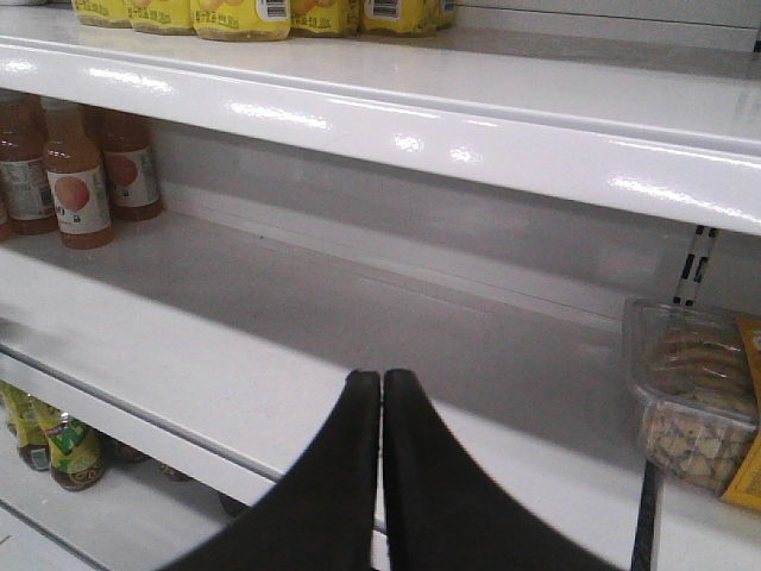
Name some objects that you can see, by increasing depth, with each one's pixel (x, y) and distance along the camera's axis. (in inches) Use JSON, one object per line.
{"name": "yellow food package", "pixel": [744, 489], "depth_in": 16.5}
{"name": "clear plastic food container", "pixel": [689, 371], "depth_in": 17.5}
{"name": "orange sauce bottle", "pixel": [74, 165], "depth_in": 29.2}
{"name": "yellow food package", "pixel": [76, 457], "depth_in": 31.2}
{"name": "orange sauce bottle", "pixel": [27, 192], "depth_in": 31.3}
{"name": "orange sauce bottle", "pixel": [6, 230], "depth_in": 31.8}
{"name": "orange sauce bottle", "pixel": [133, 190], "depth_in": 33.6}

